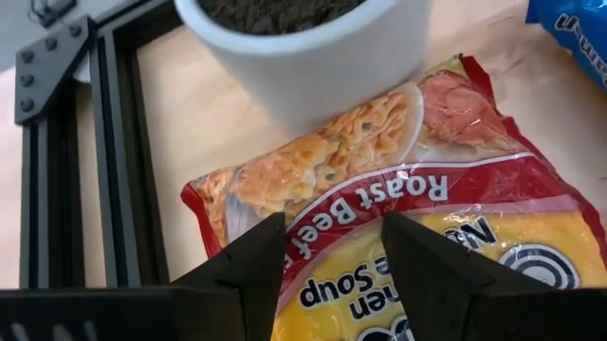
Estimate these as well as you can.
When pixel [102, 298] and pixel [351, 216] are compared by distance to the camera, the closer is pixel [102, 298].
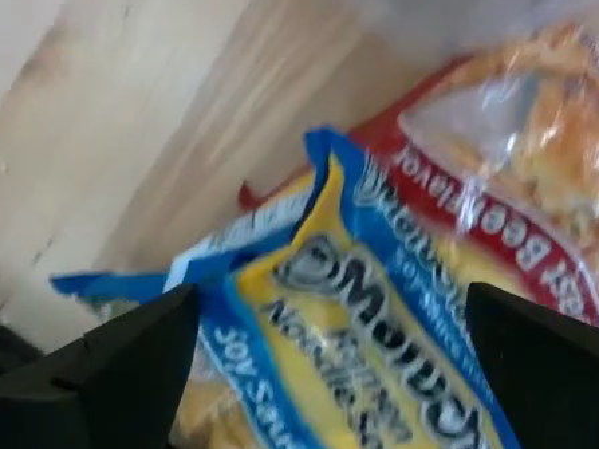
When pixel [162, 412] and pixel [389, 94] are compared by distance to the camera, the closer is pixel [162, 412].
